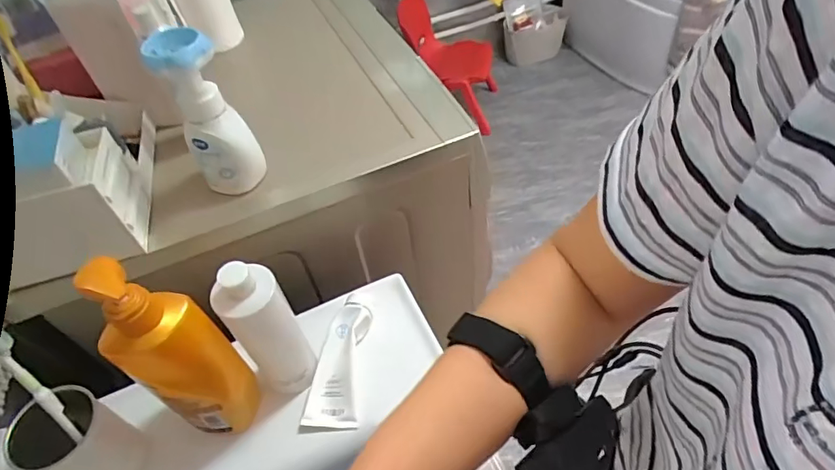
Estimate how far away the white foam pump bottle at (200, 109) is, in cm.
54.1
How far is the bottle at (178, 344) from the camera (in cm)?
45.4
